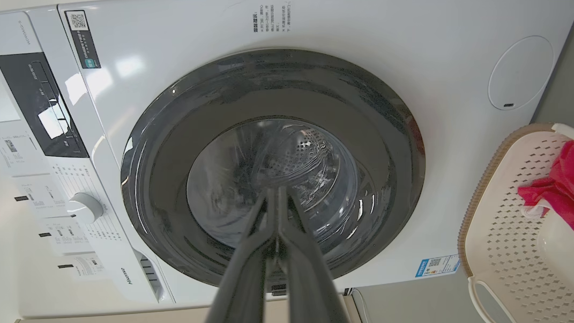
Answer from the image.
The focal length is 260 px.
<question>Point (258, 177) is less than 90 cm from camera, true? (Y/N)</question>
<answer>Y</answer>
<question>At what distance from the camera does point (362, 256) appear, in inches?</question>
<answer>20.6 in</answer>
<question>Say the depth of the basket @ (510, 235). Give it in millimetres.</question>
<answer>463 mm</answer>
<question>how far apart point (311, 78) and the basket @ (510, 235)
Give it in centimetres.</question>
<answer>44.4 cm</answer>
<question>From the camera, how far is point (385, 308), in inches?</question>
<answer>42.8 in</answer>
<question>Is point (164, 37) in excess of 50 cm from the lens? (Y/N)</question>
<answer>N</answer>
